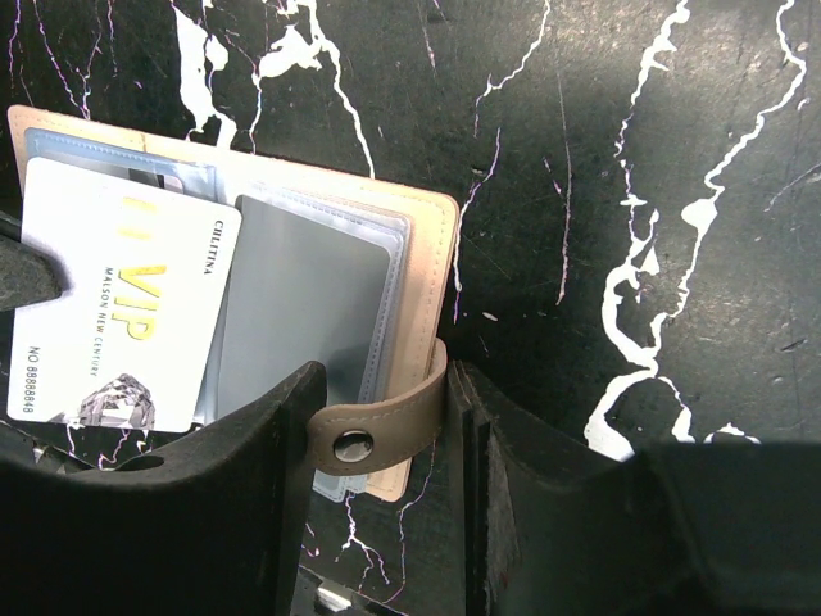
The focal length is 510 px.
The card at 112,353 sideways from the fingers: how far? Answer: 8.5 centimeters to the left
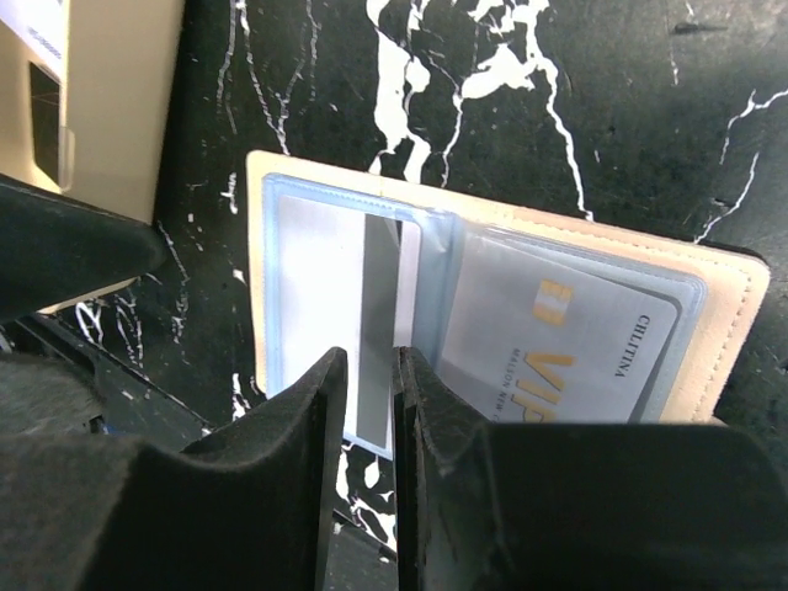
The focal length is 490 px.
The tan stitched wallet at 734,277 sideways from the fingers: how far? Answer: 8.4 centimeters to the right
